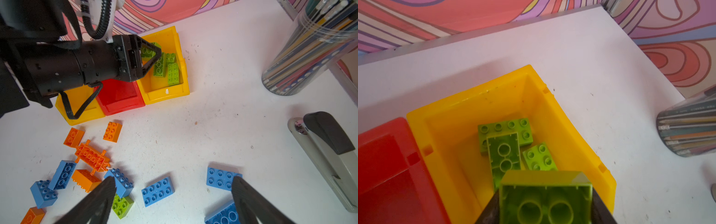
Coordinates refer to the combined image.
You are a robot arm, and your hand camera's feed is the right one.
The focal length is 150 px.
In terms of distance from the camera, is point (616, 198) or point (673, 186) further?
point (673, 186)

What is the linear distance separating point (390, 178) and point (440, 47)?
0.182 metres

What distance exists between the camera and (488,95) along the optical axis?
15.3 centimetres

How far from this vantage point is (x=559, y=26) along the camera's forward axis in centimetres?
33.5

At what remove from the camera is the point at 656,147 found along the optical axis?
26.0 centimetres

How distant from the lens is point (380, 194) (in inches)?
6.31

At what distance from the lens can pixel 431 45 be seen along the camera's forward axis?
263 millimetres

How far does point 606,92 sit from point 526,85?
0.178m

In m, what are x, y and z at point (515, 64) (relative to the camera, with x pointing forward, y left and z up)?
(0.268, 0.037, 0.076)

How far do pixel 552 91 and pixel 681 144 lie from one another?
0.226m

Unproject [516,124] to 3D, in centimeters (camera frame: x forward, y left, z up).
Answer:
(19.8, 2.5, -1.5)

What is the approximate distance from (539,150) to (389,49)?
0.276 meters

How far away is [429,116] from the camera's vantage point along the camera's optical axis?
12.7cm

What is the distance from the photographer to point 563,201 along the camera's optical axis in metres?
0.081

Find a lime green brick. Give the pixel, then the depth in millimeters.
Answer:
(545, 209), 85 millimeters

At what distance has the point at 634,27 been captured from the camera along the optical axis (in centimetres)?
42.2

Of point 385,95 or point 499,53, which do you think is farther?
point 499,53

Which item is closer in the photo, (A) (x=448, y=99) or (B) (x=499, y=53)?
(A) (x=448, y=99)
